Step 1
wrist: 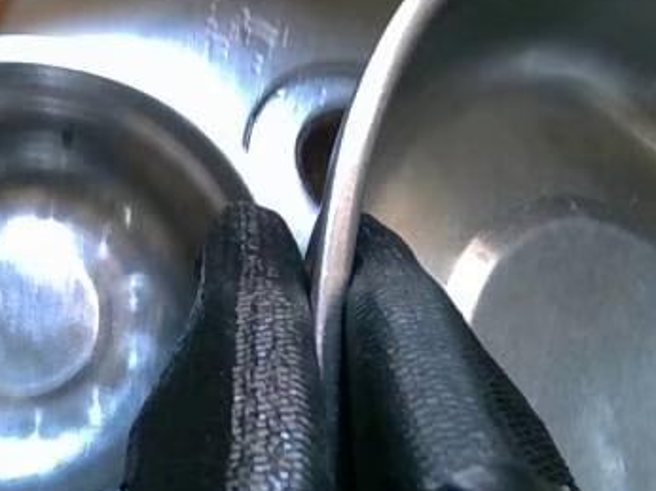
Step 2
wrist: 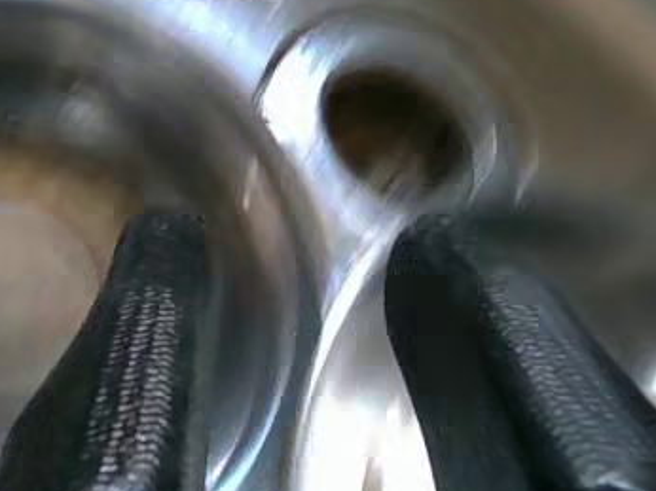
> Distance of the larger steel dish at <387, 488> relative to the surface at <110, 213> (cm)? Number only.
11.1
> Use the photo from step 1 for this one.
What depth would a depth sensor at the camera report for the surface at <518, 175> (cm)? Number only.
16.1
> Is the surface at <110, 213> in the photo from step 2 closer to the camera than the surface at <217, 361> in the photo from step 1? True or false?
False.
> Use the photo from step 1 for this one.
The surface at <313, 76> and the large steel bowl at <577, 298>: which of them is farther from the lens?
surface at <313, 76>
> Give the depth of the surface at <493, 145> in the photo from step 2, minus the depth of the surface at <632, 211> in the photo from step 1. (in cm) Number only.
11.8
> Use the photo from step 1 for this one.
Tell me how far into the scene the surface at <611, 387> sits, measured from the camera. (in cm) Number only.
15.8
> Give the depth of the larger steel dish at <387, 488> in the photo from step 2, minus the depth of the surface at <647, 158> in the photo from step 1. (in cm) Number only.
3.8
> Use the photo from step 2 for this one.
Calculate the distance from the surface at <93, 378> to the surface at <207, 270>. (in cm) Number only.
2.2
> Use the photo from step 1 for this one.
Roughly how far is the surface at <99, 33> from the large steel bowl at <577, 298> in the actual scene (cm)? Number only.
21.7
